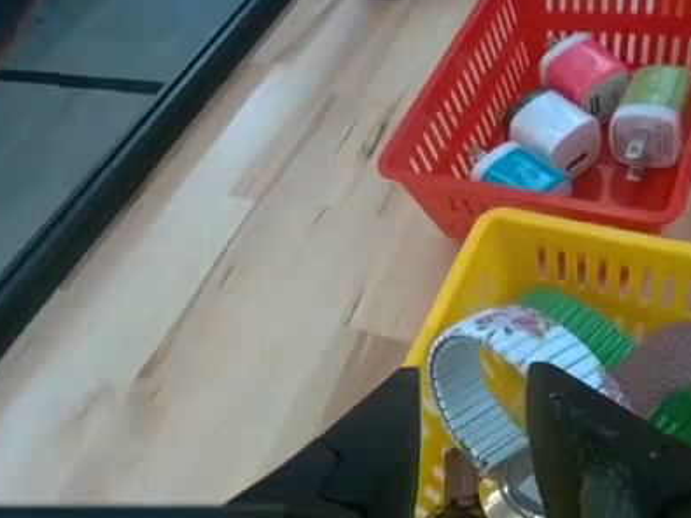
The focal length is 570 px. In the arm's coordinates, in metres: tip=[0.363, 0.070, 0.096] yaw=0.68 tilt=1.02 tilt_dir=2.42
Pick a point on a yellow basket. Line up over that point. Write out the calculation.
Yellow basket: at (651, 273)
Where the gripper would land: (524, 492)
Offset right in the image: about 0.048 m
Offset up in the image: about 0.061 m
Image right, in the arm's axes = (cos(yaw), sin(yaw)) = (cos(0.68), sin(0.68)) = (0.778, 0.629)
Image up, in the arm's axes = (-sin(yaw), cos(yaw)) = (-0.629, 0.778)
Move = offset right * image right + offset up * image up = 0.048 * (0.778, 0.629) + 0.061 * (-0.629, 0.778) = (-0.001, 0.078) m
New position = tip + move = (0.363, 0.070) + (-0.001, 0.078) = (0.362, 0.148) m
Length of the move = sqrt((-0.001)^2 + 0.078^2) = 0.078 m
Lined up before moving (within 0.02 m)? 0.078 >= 0.02, so no
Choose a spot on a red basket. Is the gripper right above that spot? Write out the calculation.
Red basket: at (459, 130)
Where the gripper would land: (524, 492)
Offset right in the image: about -0.012 m
Offset up in the image: about 0.167 m
Image right, in the arm's axes = (cos(yaw), sin(yaw)) = (cos(0.68), sin(0.68)) = (0.778, 0.629)
Image up, in the arm's axes = (-sin(yaw), cos(yaw)) = (-0.629, 0.778)
Move = offset right * image right + offset up * image up = -0.012 * (0.778, 0.629) + 0.167 * (-0.629, 0.778) = (-0.114, 0.122) m
New position = tip + move = (0.363, 0.070) + (-0.114, 0.122) = (0.249, 0.192) m
Length of the move = sqrt((-0.114)^2 + 0.122^2) = 0.167 m
Lined up (within 0.02 m)? 0.167 >= 0.02, so no
